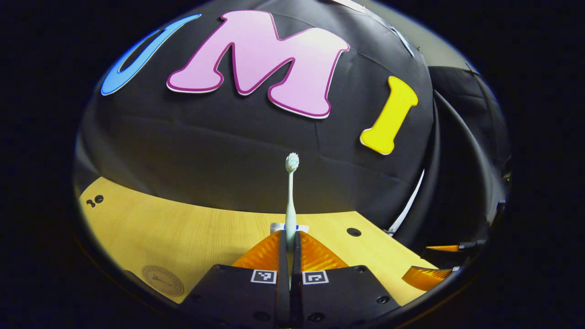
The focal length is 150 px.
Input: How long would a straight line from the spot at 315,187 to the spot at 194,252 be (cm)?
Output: 34.7 cm.
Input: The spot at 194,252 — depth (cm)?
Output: 18.8 cm.
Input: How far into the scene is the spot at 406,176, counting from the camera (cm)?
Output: 53.4 cm.
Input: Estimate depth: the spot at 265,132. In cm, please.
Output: 28.6 cm.
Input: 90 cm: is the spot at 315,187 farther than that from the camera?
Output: No.
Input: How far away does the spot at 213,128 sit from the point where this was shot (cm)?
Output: 24.8 cm.
